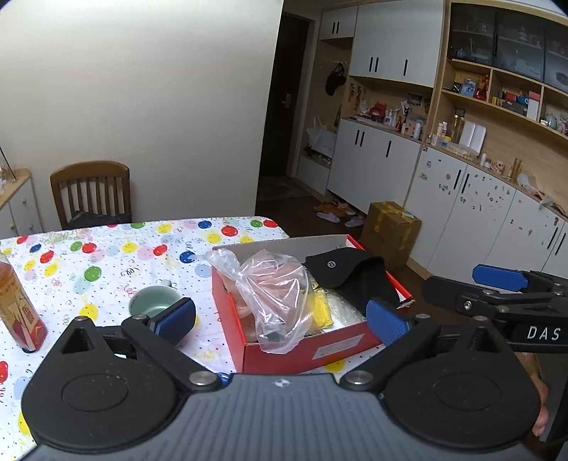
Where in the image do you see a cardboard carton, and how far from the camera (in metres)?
(391,227), 1.778 metres

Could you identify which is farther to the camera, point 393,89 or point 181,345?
point 393,89

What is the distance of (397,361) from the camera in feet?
0.212

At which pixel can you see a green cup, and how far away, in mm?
(153, 301), 375 mm

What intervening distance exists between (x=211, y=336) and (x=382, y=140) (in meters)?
2.139

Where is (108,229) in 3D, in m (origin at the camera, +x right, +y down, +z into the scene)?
(-0.453, -0.018, 0.596)

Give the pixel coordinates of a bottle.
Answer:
[20, 309]

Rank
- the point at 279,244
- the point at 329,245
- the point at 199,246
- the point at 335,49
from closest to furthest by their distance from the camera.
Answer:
the point at 279,244 → the point at 329,245 → the point at 199,246 → the point at 335,49

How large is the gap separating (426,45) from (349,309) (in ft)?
6.899

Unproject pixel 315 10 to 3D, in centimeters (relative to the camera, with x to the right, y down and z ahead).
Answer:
(39.3, -258.7, 220.3)

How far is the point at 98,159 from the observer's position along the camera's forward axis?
3.310 feet

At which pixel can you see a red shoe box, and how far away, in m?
(312, 349), 0.320 m

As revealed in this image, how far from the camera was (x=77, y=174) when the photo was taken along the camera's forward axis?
0.956 m

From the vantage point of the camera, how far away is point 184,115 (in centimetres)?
112.5

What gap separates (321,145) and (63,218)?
263.5cm

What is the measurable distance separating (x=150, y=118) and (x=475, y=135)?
2144 millimetres

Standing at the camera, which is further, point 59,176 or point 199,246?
point 59,176

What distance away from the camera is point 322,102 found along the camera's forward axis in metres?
2.887

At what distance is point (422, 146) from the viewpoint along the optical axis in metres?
1.704

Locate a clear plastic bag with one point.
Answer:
(280, 294)

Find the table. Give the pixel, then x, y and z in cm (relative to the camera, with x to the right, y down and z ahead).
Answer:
(107, 255), at (-39.5, 4.5, 51.1)

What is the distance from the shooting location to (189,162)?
1.260m

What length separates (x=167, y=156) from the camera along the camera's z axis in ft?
3.889
